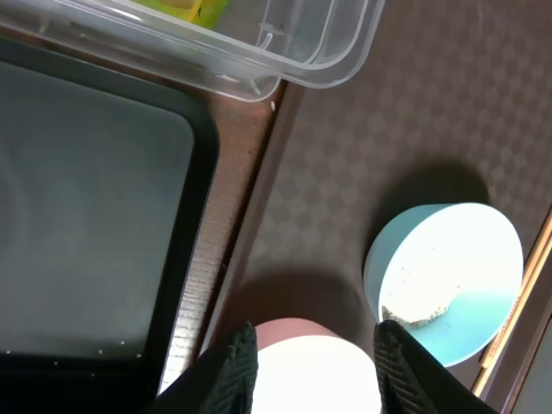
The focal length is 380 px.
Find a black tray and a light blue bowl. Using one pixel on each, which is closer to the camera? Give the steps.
Black tray: pixel (16, 381), depth ≈ 21.1 cm
Light blue bowl: pixel (461, 235), depth ≈ 28.7 cm
Depths: 21.1 < 28.7
Closer: black tray
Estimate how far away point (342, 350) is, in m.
0.233
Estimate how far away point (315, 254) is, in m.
0.264
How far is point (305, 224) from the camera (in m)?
0.256
